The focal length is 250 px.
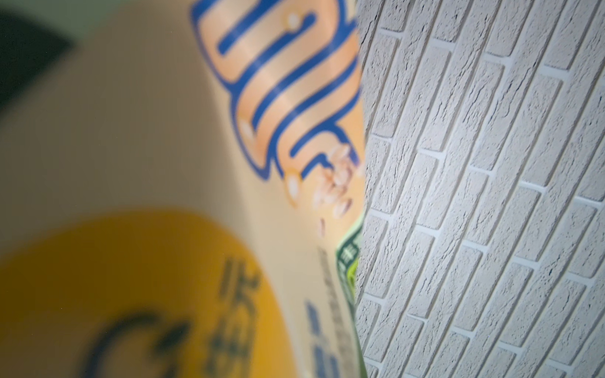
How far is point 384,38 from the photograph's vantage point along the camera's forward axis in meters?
0.472

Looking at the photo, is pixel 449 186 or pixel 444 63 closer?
pixel 444 63

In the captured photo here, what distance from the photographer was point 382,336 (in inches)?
23.61

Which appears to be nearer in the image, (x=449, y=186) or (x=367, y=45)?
(x=367, y=45)

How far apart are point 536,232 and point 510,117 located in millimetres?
211

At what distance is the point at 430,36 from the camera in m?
0.470

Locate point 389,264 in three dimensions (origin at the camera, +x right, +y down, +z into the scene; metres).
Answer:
(0.178, 0.146, 0.562)

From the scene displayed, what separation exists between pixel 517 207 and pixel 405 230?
0.198 meters

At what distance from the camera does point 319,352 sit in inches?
2.94

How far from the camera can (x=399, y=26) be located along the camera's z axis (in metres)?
0.468

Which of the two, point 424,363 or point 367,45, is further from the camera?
point 424,363

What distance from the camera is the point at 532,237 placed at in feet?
1.748

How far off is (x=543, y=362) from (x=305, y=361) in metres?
0.755

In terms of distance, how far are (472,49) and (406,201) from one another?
279 mm

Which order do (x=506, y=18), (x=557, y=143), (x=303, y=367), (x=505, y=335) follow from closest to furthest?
1. (x=303, y=367)
2. (x=506, y=18)
3. (x=557, y=143)
4. (x=505, y=335)

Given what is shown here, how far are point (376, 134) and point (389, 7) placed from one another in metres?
0.215

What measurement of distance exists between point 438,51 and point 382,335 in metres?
0.555

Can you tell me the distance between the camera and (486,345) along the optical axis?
587mm

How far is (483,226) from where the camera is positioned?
53.5 cm

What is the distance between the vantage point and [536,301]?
22.03 inches

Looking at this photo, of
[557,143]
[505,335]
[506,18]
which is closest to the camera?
[506,18]

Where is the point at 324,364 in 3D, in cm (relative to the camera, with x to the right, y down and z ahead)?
(0.5, 4.6, 7.4)

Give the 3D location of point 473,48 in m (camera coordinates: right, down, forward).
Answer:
(0.301, -0.236, 0.471)
